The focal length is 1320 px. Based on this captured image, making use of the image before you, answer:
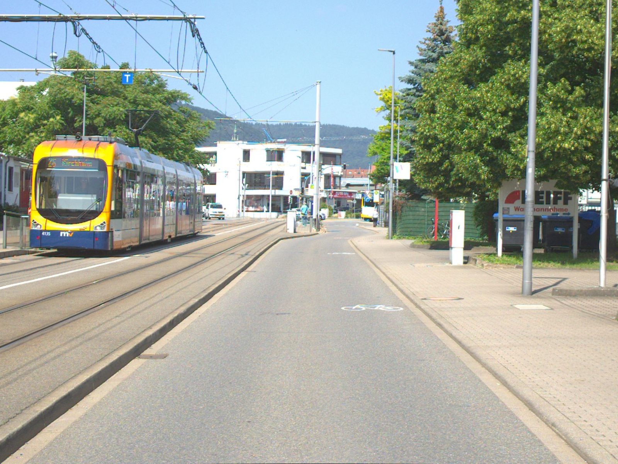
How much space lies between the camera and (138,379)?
466 inches

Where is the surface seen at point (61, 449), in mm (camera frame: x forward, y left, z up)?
(8373, 1564, -1362)

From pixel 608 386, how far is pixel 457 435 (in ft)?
9.04

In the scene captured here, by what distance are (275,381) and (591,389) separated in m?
2.69

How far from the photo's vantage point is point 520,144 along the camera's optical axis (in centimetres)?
3617

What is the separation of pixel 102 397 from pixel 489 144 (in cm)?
2634

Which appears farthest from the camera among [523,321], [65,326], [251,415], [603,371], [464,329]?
[523,321]

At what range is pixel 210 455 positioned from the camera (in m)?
8.15

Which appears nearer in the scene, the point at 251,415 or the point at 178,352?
the point at 251,415

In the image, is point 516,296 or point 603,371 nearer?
point 603,371

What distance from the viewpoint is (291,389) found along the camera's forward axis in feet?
36.7

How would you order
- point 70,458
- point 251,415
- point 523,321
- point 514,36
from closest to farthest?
point 70,458 < point 251,415 < point 523,321 < point 514,36

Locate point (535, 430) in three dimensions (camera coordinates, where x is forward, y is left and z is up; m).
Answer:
(9.03, -1.54, -1.34)

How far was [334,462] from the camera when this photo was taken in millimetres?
8030

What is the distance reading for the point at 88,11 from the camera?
36876 mm

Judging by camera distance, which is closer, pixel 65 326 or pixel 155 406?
pixel 155 406

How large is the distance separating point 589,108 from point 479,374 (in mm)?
22454

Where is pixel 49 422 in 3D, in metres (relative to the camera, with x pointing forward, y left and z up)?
(9.01, 1.77, -1.29)

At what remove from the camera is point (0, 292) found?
2024cm

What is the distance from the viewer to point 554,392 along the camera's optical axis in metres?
10.6

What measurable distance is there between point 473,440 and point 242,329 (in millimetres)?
8294

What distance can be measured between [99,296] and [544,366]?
9.52 metres

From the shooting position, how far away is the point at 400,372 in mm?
12215
